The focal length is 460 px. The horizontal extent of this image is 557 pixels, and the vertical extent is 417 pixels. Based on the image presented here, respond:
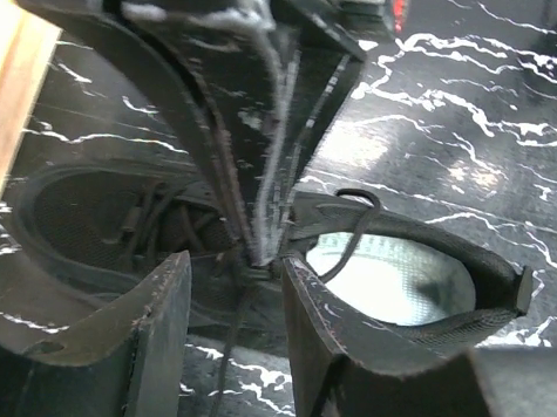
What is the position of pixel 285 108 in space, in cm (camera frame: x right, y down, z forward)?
(0.1, -2.2, 10.0)

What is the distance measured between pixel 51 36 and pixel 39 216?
0.564 feet

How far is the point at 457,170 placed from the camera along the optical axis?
1.133ft

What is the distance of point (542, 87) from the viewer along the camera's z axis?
1.231ft

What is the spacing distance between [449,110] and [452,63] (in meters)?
0.043

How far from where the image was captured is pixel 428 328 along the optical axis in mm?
213

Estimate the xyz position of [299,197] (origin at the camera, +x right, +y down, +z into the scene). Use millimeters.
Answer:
(10, -5, 225)

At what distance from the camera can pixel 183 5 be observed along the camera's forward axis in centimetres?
6.7

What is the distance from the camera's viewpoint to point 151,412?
0.289 ft

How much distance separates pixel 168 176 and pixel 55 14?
17.2cm

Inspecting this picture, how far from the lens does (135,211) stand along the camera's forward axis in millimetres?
229

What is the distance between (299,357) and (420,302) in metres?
0.166

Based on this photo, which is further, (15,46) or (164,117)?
(15,46)

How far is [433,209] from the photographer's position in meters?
0.334

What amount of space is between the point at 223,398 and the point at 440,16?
34.0 cm

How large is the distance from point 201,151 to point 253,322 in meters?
0.122

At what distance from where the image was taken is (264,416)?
0.280 m

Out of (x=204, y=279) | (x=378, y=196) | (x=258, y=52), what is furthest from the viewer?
(x=378, y=196)

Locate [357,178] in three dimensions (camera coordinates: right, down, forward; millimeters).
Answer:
(56, -21, 335)

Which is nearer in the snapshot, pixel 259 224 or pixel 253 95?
pixel 253 95

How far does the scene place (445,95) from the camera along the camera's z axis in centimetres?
36.4

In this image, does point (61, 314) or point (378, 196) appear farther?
point (378, 196)

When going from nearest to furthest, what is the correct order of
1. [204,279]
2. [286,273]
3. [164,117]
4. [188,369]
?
1. [164,117]
2. [286,273]
3. [204,279]
4. [188,369]
